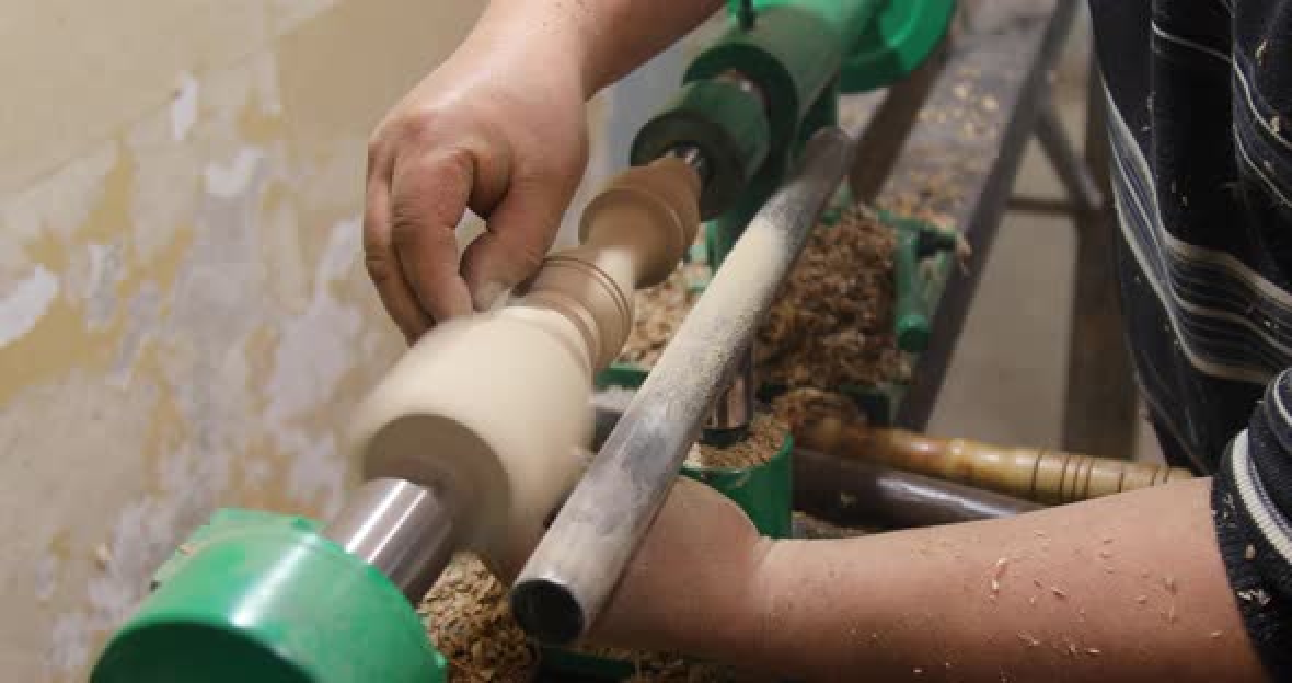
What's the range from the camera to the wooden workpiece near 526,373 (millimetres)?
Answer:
722 millimetres
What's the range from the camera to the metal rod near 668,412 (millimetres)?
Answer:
782 millimetres
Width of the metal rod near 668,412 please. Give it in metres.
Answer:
0.03 metres
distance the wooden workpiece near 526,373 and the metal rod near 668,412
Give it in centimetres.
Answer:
9 centimetres
